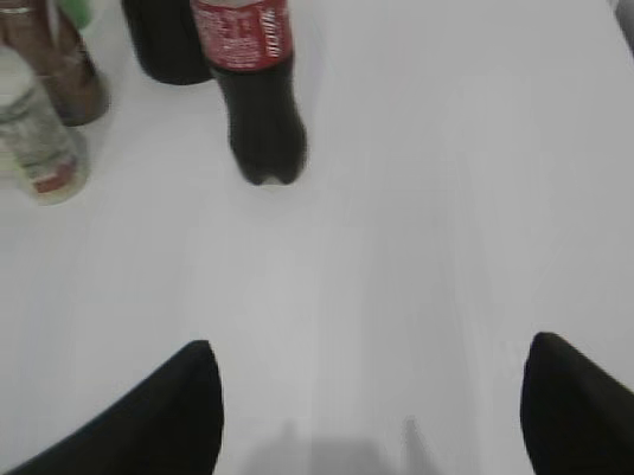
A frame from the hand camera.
**Question:** If the gripper were to line up with the cola located at (256, 84), would it shift left or right?
**Answer:** Left

**Question:** Using the camera on my hand, how far up or down is the cola located at (256, 84) from where I point?
**Answer:** Up 21 millimetres

